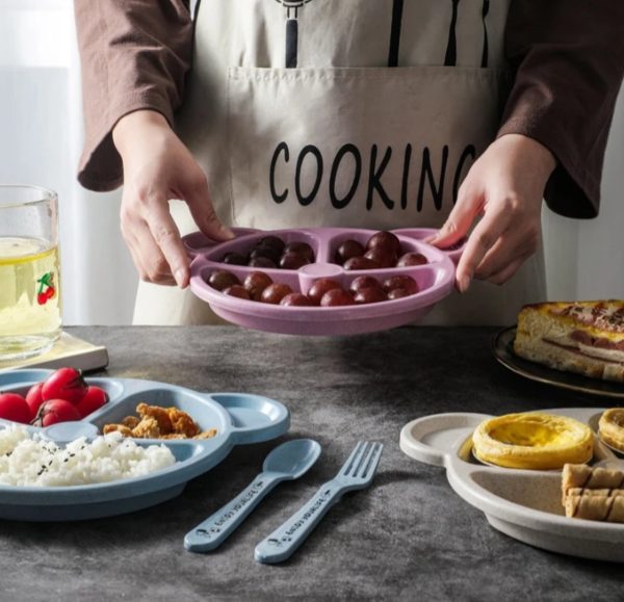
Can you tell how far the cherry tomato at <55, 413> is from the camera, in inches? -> 47 inches
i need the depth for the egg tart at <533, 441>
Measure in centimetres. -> 116 centimetres
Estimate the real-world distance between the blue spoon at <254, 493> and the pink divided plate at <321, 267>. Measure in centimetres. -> 31 centimetres
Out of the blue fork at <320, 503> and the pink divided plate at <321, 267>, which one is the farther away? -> the pink divided plate
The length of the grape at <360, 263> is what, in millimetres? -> 27 millimetres
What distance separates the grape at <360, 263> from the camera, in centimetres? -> 139 centimetres
